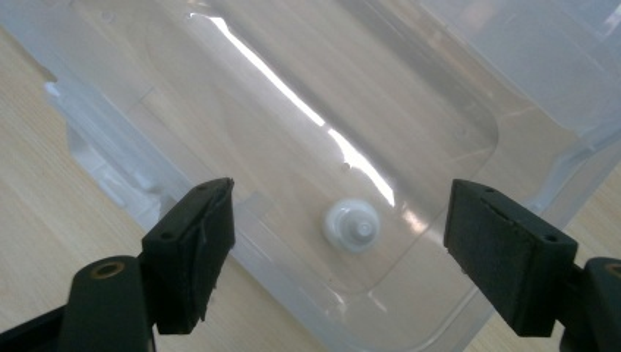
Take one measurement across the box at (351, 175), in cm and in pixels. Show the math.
Real span ≈ 34.2 cm
Endpoints: (93, 175), (605, 175)
Span in the image = 605 − 93 = 512 px
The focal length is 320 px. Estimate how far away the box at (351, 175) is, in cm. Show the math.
Depth = focal length × real span ÷ span in the image = 320 × 34.2 ÷ 512 = 21.4 cm
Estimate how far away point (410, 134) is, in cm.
23.2
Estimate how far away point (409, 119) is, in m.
0.233
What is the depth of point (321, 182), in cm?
22.7
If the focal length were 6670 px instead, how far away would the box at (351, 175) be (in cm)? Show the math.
Depth = focal length × real span ÷ span in the image = 6670 × 34.2 ÷ 512 = 445.5 cm
